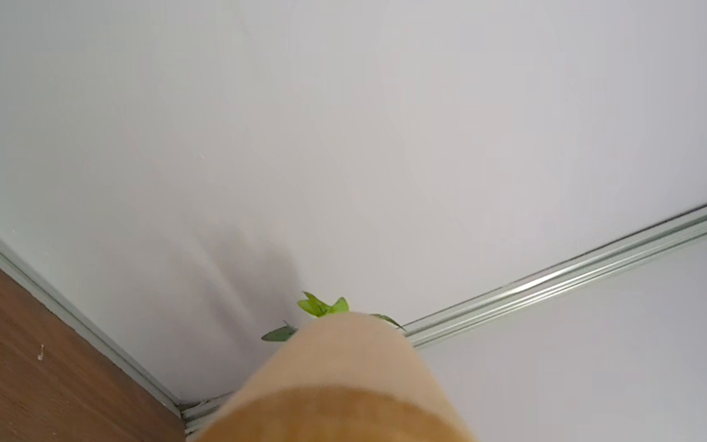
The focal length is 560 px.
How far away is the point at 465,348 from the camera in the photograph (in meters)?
0.76

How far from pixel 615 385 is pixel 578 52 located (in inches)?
15.07

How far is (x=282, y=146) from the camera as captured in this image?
1.789 feet

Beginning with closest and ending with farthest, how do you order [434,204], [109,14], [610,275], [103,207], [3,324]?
[109,14]
[3,324]
[103,207]
[434,204]
[610,275]

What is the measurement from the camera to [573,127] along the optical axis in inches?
24.45

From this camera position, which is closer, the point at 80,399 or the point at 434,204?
the point at 80,399

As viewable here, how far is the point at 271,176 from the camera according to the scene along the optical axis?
56.2 centimetres

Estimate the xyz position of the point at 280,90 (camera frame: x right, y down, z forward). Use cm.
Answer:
(-6.6, -10.3, 50.8)

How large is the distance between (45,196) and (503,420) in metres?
0.58

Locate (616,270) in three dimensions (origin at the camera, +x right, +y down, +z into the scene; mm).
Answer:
(354, 68, 775)

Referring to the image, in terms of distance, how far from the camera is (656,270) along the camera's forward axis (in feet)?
2.52

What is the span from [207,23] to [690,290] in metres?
0.66

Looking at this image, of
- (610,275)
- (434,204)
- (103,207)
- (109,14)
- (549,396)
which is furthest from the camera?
(610,275)

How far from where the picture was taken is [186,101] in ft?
1.62

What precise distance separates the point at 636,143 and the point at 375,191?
0.30 metres

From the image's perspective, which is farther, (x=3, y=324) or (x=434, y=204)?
(x=434, y=204)

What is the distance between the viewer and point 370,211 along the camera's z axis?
0.63 m

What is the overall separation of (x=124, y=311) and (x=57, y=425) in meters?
0.16

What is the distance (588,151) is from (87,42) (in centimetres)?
51.0

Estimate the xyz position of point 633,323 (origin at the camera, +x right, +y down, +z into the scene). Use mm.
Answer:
(361, 129, 735)

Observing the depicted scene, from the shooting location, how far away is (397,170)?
0.60 meters

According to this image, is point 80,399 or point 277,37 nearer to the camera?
point 277,37

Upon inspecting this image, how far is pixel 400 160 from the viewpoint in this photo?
58.9 centimetres
